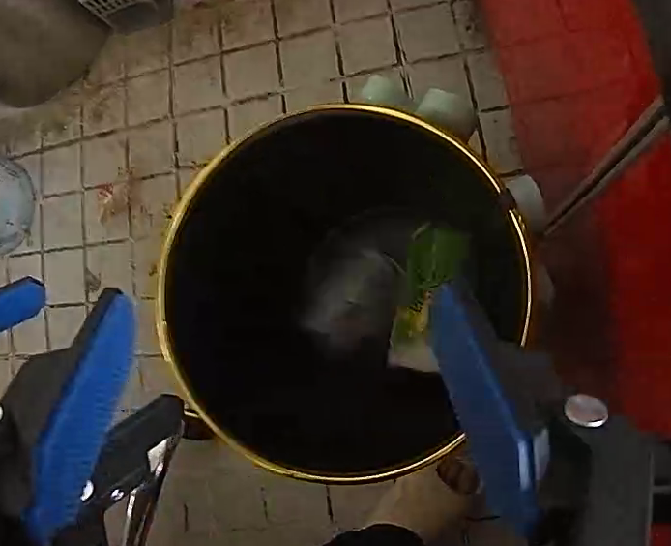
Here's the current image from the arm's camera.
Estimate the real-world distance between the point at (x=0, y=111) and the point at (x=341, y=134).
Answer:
~0.968 metres.
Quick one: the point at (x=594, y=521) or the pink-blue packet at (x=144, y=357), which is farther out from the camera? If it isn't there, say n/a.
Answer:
n/a
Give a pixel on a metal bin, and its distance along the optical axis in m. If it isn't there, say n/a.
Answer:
(x=4, y=20), 0.770 metres
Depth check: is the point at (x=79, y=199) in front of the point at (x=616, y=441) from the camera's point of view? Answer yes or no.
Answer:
No.
